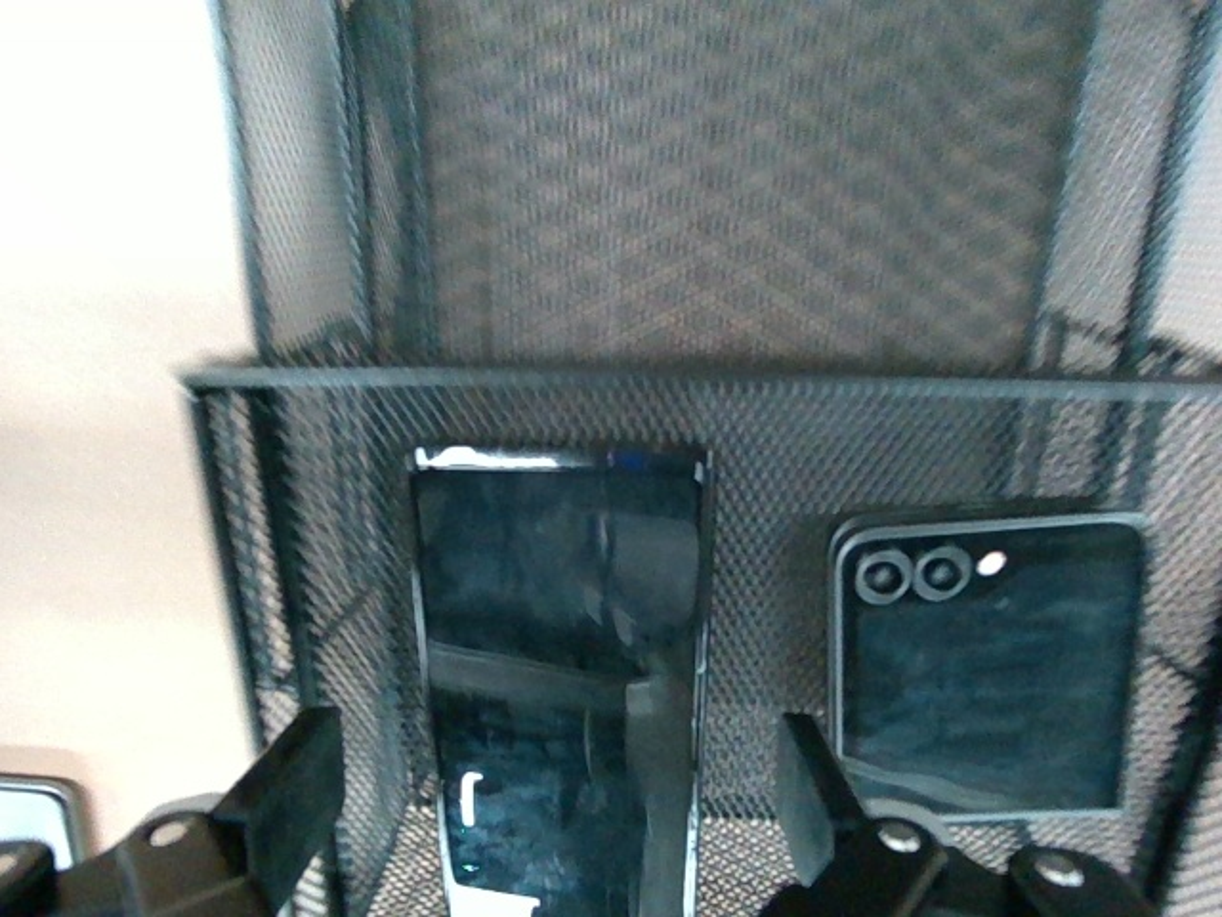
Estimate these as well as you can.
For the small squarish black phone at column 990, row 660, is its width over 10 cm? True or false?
false
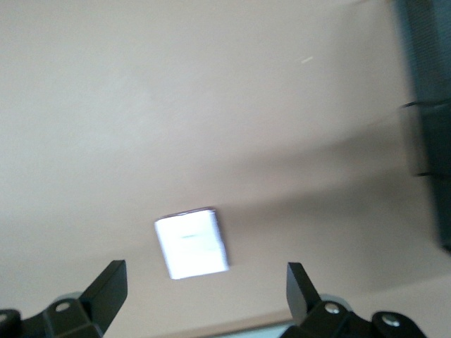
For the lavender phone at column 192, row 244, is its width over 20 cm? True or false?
false
